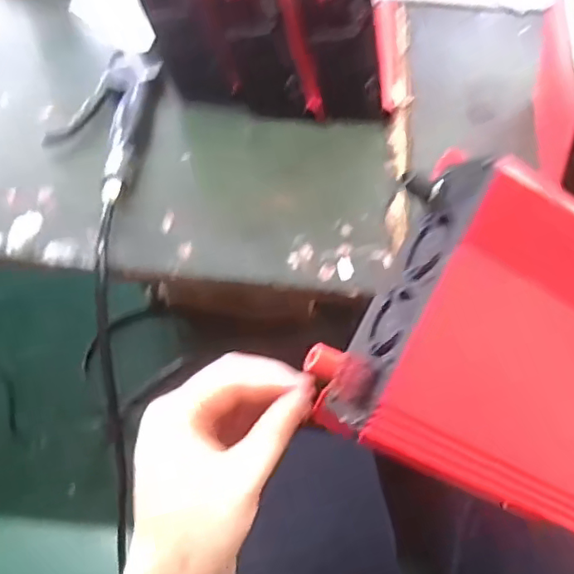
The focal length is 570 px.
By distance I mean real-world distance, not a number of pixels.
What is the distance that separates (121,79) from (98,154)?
7.7 centimetres

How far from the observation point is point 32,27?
0.59 m

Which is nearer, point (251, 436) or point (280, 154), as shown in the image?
point (251, 436)

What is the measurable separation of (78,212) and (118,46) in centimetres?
19.6

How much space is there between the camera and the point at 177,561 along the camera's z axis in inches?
10.11

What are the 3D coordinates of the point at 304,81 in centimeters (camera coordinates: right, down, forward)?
(1.5, -17.6, 48.5)

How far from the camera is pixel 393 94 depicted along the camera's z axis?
55.6 cm

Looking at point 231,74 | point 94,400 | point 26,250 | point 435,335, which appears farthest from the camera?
point 94,400

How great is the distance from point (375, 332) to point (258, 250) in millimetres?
189

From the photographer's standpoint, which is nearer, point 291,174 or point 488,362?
point 488,362

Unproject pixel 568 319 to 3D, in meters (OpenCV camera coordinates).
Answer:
(0.136, 0.016, 0.272)

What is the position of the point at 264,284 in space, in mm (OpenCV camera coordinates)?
(-18, -2, 441)

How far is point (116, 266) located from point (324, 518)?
288 millimetres

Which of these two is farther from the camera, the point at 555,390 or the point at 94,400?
the point at 94,400

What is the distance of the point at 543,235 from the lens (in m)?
0.27

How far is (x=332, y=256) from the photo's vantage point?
0.46m

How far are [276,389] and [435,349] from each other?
0.09m

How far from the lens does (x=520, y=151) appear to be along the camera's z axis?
53.8 cm

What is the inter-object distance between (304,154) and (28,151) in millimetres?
246

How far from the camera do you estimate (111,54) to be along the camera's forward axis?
22.02 inches

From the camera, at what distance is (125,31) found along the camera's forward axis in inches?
22.19

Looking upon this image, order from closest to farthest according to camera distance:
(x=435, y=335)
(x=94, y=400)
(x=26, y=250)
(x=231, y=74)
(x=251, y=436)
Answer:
1. (x=435, y=335)
2. (x=251, y=436)
3. (x=26, y=250)
4. (x=231, y=74)
5. (x=94, y=400)

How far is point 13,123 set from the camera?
524 millimetres
